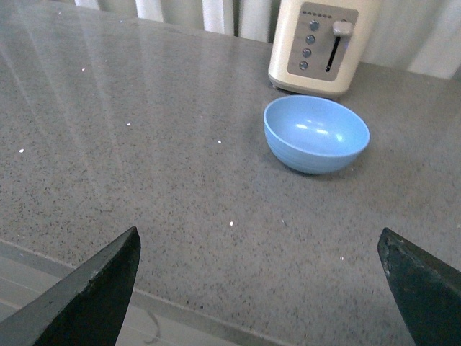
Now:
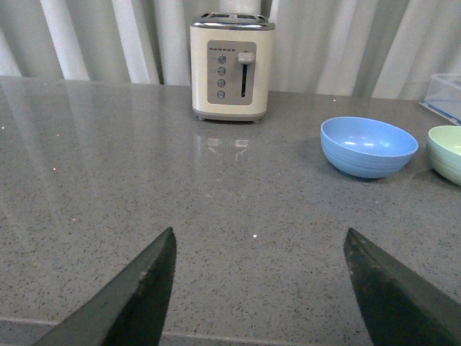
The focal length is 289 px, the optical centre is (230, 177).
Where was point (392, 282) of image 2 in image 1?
on the gripper
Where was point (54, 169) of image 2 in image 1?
[128, 124]
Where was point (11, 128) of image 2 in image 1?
[90, 71]
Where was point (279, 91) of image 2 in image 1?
[364, 63]
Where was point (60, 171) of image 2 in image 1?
[134, 127]
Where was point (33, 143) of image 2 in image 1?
[110, 91]
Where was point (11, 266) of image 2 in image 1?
[92, 222]
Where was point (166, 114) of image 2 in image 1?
[239, 75]
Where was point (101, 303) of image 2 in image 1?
on the gripper
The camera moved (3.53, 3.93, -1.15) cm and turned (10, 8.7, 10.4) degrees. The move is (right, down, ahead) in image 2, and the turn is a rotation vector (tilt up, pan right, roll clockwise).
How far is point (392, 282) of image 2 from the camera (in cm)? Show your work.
Match in image 1: it moves with the camera, so can't triangulate
Estimated depth: about 7.4 cm
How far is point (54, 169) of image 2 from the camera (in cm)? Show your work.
Match in image 1: (128, 124)
Lens distortion: small
Corrected for the turn = (128, 124) rotated by (-10, -8.7, -10.4) degrees = (73, 197)
Parallax in y = 197 - 169 = 28 px
Pixels from centre = 197 - 177 = 20 px
Depth = (focal length * move down - pixels from centre * move ahead) / parallax = (289 * 3.93 - 20 * (-1.15)) / 28 = (1135.77 - (-23)) / 28 = 1158.77 / 28 = 41.4 cm
